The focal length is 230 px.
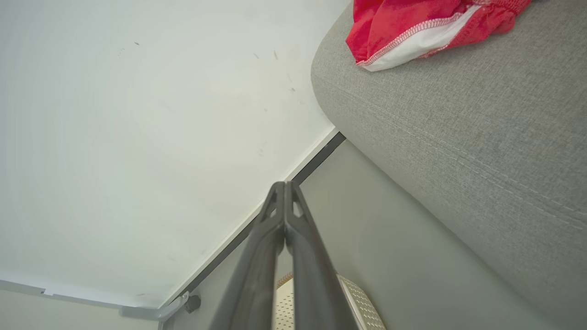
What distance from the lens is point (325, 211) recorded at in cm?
66.8

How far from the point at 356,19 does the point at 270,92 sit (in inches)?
13.88

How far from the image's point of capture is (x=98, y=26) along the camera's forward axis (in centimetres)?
42.7

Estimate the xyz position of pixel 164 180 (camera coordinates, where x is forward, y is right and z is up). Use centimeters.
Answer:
(65.9, -38.9, -0.8)

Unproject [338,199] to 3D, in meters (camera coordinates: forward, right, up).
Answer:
(0.655, 0.128, -0.063)

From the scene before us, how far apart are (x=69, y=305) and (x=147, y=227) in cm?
44.1

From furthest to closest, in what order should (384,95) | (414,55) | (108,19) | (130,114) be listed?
(130,114) → (108,19) → (384,95) → (414,55)

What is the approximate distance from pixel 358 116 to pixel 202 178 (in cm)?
53.8

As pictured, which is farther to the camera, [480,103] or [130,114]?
[130,114]

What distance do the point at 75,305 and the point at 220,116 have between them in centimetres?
90.8

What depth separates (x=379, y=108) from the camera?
10.06 inches

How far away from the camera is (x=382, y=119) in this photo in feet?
0.84

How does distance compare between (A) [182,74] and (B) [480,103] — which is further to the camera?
(A) [182,74]

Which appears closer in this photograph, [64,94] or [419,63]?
[419,63]

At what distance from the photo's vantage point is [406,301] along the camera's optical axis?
0.42 meters

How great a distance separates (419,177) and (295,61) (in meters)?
0.46

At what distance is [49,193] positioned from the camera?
23.46 inches

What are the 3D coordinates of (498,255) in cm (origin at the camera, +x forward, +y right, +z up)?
(18.1, 17.2, -6.7)

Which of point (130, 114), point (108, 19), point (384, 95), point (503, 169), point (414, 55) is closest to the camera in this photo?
point (503, 169)

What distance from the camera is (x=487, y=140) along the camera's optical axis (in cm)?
15.6

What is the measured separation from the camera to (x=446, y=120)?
182 millimetres

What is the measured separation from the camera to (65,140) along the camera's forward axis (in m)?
0.53

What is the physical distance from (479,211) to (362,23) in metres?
0.23
